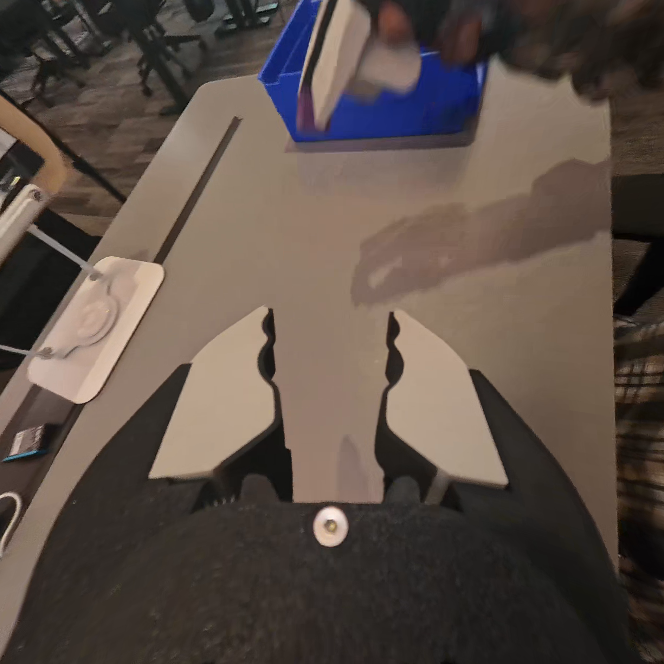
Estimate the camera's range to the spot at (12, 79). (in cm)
~351.5 cm.

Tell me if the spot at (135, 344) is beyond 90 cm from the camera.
No.

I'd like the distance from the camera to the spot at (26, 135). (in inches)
~12.5 in.

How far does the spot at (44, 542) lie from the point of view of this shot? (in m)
~0.329 m.

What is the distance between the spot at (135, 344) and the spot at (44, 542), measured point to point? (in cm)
~24.2 cm.

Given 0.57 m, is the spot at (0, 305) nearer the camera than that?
No.

